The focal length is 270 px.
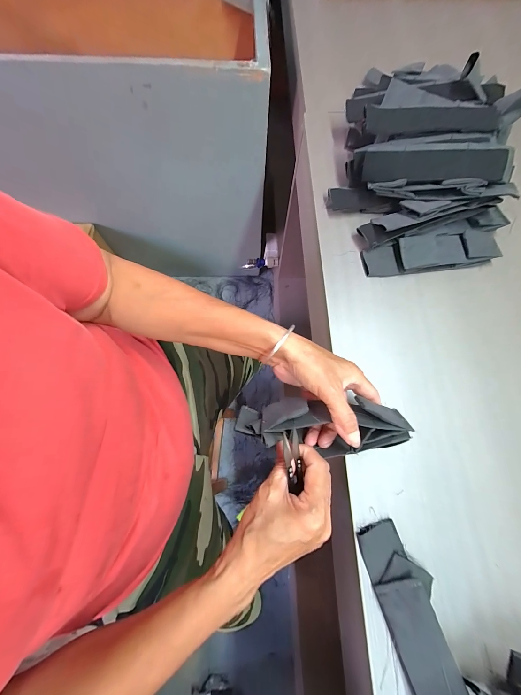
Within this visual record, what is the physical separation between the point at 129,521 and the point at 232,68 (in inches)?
30.79

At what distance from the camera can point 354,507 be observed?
31.2cm

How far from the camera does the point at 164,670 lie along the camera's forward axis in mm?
212

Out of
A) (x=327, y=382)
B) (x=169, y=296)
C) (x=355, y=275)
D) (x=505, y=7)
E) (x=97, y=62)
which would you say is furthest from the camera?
(x=505, y=7)

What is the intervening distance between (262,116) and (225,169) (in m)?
0.158

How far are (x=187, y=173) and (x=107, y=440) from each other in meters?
0.753

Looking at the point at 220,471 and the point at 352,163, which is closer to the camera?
the point at 352,163

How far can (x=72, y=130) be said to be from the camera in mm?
651

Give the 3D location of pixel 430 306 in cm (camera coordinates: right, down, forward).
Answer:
(24.4, -5.8, 39.3)

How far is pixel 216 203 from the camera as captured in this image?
0.808 metres

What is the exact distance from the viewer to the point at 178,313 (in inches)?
11.33

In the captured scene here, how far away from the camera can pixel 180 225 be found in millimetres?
863

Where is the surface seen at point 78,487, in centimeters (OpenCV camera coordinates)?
(-13.2, 10.1, 19.7)

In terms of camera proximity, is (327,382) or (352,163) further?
(352,163)

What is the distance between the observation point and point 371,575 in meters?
0.287

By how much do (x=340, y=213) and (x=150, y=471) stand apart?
438 millimetres

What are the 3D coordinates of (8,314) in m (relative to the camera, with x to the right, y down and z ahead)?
(-0.149, -0.020, 0.162)

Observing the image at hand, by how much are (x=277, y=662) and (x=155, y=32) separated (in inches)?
74.42

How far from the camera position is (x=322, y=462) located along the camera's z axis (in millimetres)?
253

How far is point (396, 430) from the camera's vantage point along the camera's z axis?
0.268 metres

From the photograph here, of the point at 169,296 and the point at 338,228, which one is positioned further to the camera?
the point at 338,228

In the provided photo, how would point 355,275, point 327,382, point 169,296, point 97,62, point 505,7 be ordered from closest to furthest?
point 327,382 < point 169,296 < point 355,275 < point 97,62 < point 505,7

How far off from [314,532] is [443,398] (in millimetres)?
253
